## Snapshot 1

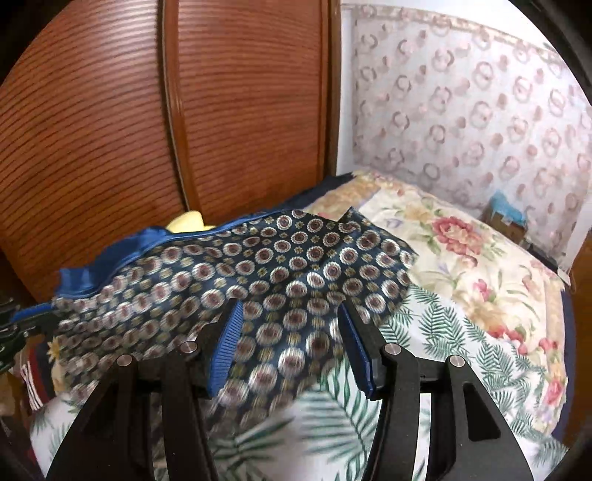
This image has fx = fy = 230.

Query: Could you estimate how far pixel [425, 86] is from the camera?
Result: approximately 1.134 metres
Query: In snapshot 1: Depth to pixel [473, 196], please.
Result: approximately 1.274 metres
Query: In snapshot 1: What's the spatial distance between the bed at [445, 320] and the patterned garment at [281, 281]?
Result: approximately 0.519 metres
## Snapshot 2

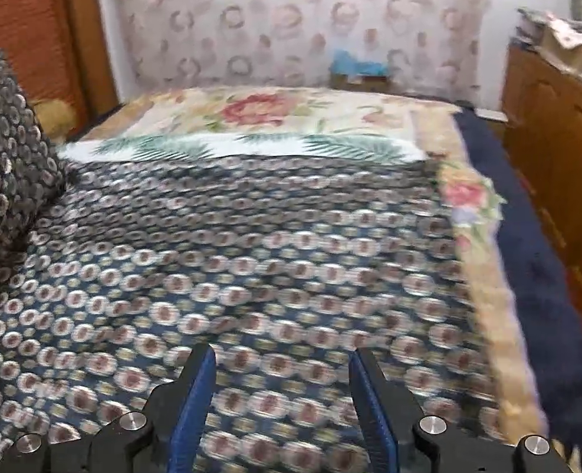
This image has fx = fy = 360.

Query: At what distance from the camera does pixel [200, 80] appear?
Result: approximately 2.068 metres
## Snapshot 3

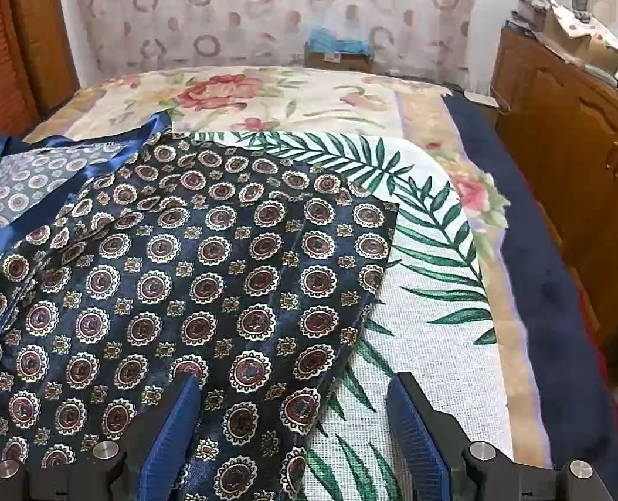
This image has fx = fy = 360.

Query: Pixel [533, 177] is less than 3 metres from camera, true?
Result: yes
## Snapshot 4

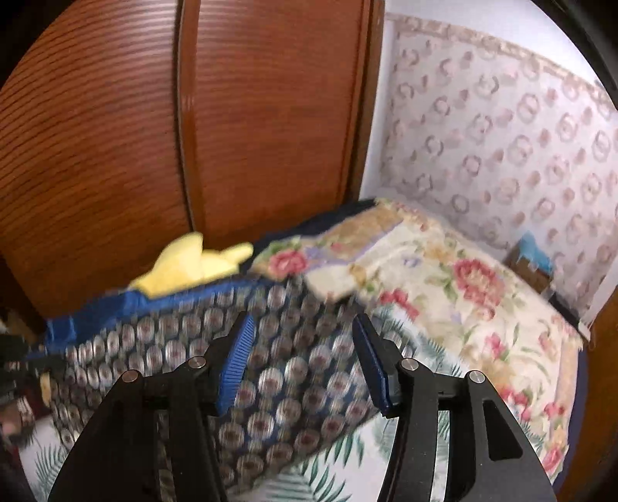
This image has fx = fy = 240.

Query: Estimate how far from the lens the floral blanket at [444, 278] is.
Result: approximately 0.753 metres
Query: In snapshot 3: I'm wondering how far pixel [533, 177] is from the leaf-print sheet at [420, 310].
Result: approximately 1.591 metres
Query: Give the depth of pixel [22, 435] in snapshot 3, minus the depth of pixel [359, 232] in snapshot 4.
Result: -0.765 metres
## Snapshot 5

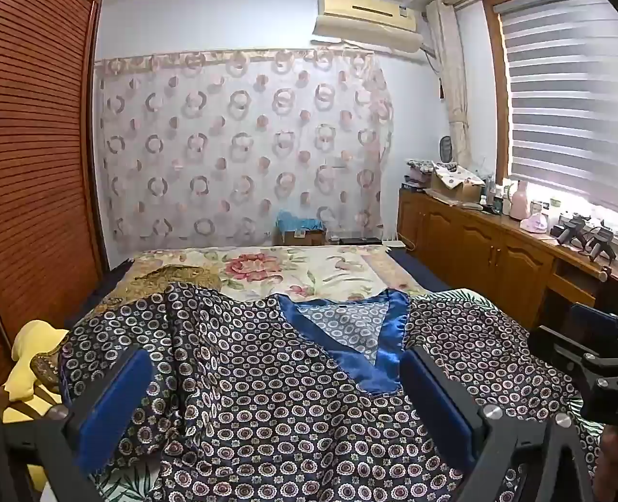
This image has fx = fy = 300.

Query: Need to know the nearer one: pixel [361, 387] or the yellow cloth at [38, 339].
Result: pixel [361, 387]
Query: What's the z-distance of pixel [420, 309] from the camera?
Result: approximately 0.481 metres
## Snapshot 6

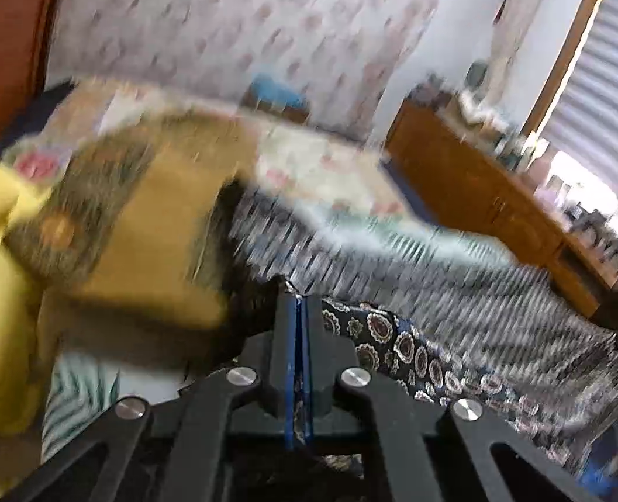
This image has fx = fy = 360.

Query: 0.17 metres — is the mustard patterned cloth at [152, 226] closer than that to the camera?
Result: no
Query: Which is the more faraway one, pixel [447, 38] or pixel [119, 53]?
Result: pixel [447, 38]
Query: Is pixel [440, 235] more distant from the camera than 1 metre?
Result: no
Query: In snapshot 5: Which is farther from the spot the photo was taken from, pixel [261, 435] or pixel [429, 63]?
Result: pixel [429, 63]
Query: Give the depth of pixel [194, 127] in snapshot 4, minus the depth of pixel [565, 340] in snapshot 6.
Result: 0.071 metres
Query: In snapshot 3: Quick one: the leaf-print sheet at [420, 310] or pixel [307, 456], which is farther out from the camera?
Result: the leaf-print sheet at [420, 310]
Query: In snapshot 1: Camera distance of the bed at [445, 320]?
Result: approximately 0.454 metres
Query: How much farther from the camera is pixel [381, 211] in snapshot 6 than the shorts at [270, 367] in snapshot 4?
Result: 1.062 metres
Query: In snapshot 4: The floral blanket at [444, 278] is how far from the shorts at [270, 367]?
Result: approximately 0.807 metres
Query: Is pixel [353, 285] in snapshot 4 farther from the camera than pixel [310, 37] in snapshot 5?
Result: no
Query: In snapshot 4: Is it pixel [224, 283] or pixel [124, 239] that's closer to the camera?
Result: pixel [224, 283]
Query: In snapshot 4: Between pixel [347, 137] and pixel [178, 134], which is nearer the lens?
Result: pixel [178, 134]
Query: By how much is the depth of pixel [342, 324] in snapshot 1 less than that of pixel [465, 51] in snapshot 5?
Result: 1.603 metres
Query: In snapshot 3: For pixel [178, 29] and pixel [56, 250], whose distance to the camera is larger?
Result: pixel [178, 29]
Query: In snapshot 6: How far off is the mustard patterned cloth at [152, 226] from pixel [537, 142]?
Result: approximately 2.155 metres
